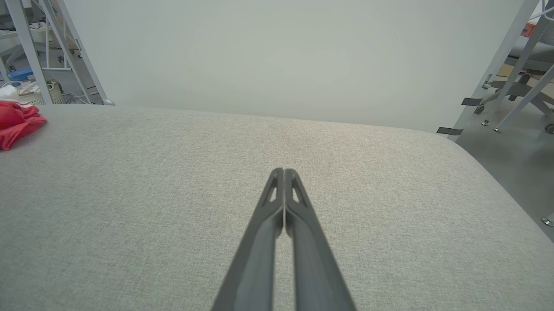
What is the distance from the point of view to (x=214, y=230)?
9.30 inches

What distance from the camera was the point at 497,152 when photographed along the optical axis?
3.596 feet

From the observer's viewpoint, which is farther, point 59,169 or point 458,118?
point 458,118

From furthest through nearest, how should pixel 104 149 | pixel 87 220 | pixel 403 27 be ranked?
pixel 403 27 > pixel 104 149 > pixel 87 220

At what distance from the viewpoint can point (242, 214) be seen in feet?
0.832

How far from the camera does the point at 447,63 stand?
0.503 metres

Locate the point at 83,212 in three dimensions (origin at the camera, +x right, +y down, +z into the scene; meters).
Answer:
(-0.231, 0.069, 0.247)

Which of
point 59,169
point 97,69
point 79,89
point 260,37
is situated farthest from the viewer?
point 79,89

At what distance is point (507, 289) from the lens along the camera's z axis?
0.201 m

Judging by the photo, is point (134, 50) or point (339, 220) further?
point (134, 50)

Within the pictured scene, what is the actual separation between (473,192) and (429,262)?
0.572 feet

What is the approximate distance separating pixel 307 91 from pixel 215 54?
28.7cm

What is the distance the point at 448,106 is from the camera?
56.3cm

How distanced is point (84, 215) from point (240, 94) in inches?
20.21

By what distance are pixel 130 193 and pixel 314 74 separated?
509 millimetres

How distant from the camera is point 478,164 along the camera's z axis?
383 millimetres

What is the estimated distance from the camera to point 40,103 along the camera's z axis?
114.5 centimetres

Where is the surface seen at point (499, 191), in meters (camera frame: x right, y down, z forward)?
(0.355, 0.057, 0.323)

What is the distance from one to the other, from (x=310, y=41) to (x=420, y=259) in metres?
0.515

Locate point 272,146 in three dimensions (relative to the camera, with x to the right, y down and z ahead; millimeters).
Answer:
(-6, -15, 367)

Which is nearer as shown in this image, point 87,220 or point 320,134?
point 87,220

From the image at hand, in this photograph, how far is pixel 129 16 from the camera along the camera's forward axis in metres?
0.585

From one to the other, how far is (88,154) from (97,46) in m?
0.561
